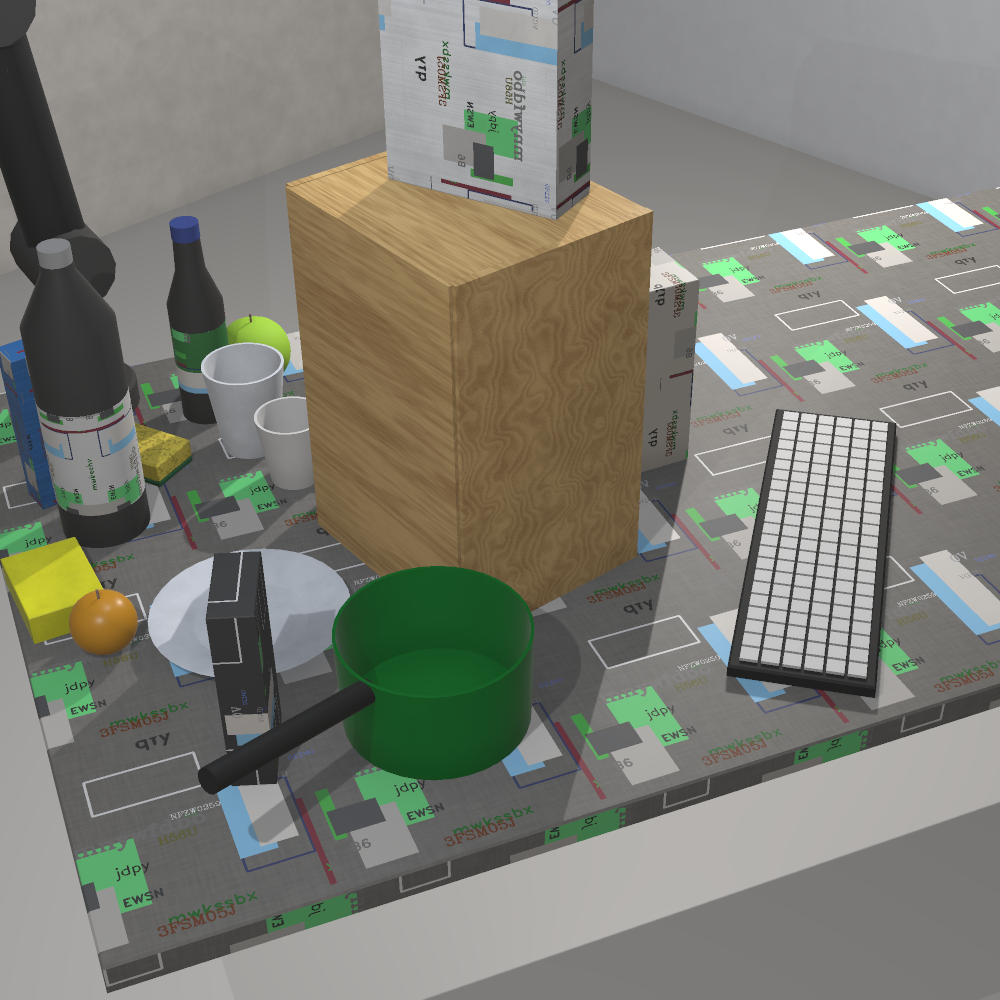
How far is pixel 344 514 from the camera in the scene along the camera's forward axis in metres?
1.571

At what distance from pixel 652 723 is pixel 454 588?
0.210m

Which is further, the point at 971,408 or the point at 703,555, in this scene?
the point at 971,408

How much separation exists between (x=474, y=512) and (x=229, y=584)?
0.239 m

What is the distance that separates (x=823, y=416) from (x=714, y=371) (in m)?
0.163

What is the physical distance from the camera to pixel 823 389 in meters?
1.825

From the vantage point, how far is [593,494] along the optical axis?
1.491 metres

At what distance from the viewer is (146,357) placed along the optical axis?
12.127 ft

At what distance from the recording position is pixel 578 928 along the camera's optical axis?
235.7 centimetres

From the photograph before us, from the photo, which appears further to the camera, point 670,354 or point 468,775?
point 670,354

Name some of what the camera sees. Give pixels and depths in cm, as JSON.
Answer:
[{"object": "cup", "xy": [244, 397], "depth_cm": 166.8}]

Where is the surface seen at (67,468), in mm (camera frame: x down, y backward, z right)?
(-30, -1549, -416)

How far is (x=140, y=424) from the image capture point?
1.784 meters

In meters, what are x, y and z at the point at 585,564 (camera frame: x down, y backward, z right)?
(0.061, -1.533, 0.081)

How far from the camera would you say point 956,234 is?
7.000ft

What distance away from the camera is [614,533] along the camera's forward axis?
1540 millimetres

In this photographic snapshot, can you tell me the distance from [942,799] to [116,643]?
156.3 centimetres

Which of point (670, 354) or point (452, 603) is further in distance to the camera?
point (670, 354)
